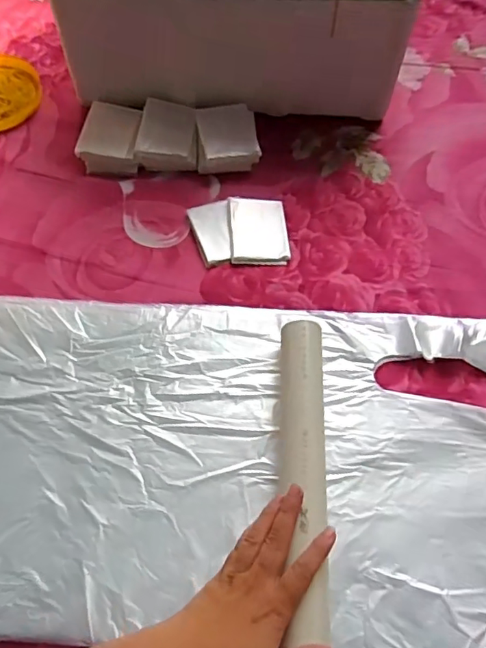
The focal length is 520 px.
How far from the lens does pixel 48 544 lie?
418mm

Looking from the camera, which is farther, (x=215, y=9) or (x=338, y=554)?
(x=215, y=9)

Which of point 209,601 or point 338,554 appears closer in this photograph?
point 209,601

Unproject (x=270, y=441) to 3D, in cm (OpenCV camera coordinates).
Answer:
(2.4, 10.8, 46.5)

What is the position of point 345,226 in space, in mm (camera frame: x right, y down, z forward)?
(114, -108, 599)

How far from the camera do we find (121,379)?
1.624 ft

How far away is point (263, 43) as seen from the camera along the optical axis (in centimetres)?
60.1

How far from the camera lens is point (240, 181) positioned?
629mm

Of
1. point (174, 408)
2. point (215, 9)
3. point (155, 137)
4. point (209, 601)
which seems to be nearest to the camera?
point (209, 601)

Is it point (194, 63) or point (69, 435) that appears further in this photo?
point (194, 63)

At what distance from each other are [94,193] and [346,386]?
367mm

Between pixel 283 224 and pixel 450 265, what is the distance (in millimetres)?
185

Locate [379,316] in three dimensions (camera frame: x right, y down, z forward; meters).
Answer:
(0.137, -0.006, 0.529)

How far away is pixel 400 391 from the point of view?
1.610ft

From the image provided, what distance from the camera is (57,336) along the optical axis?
1.689ft

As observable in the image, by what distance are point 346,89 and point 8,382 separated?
50.0 cm

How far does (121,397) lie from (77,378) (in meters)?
0.049

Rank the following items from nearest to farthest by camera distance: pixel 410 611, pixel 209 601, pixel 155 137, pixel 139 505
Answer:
pixel 209 601 < pixel 410 611 < pixel 139 505 < pixel 155 137

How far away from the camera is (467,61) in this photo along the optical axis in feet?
2.418

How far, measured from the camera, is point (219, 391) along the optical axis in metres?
0.491

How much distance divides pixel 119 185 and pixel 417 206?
348mm

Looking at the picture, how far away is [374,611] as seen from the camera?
392 millimetres

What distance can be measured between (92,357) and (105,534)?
0.171m
